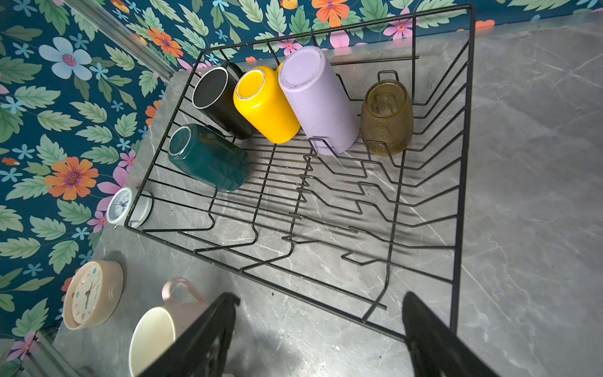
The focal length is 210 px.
Operator: Which direction word would mislead someone about where the white mug at pixel (151, 326) is relative to the lilac tumbler, left or right?
Robot: right
Operator: Splitting the image with a vertical line between the lilac tumbler and the white mug at pixel (151, 326), is the white mug at pixel (151, 326) in the left or right part?
Robot: left
Operator: If the picture loses rows of pixels from its top, does the white mug at pixel (151, 326) outlast the yellow mug at pixel (258, 97)?
Robot: yes
